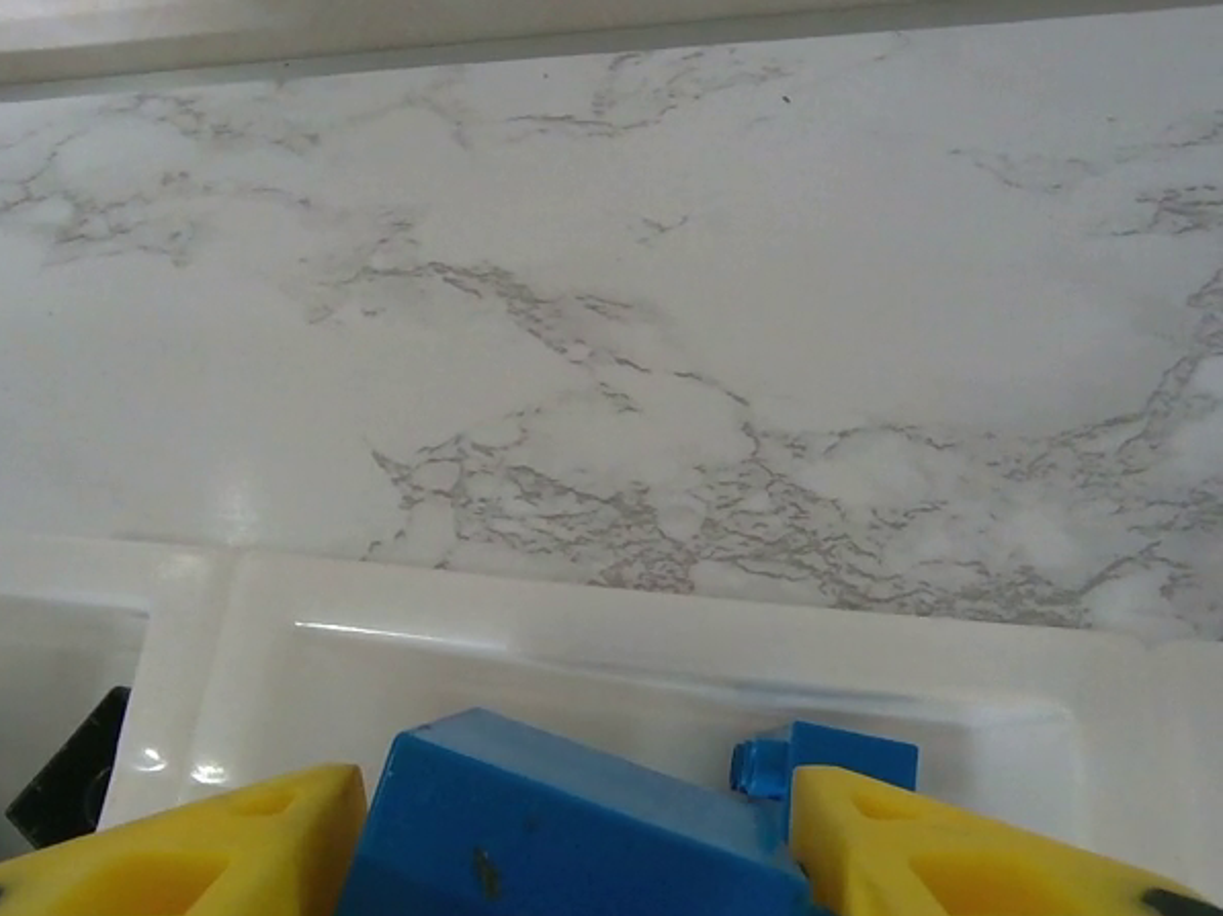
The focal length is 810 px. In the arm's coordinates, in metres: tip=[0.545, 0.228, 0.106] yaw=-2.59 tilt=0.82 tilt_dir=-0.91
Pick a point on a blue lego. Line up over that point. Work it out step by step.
Blue lego: at (523, 855)
Going straight down, the gripper lands at: (572, 809)
Gap right in the image ≈ -0.003 m
Gap up in the image ≈ -0.004 m
Image right, in the arm's axes = (cos(yaw), sin(yaw)) = (cos(-2.59), sin(-2.59)) = (-0.852, -0.524)
Image up, in the arm's axes = (-sin(yaw), cos(yaw)) = (0.524, -0.852)
Move = gap right · image right + gap up · image up = -0.003 · (-0.852, -0.524) + (-0.004) · (0.524, -0.852) = (0.000, 0.005) m
Goal = tip + move = (0.545, 0.228) + (0.000, 0.005) = (0.545, 0.233) m
Distance to move = √(0.000² + 0.005²) = 0.005 m
Lined up to begin with (within 0.02 m)? 0.005 < 0.02, so yes
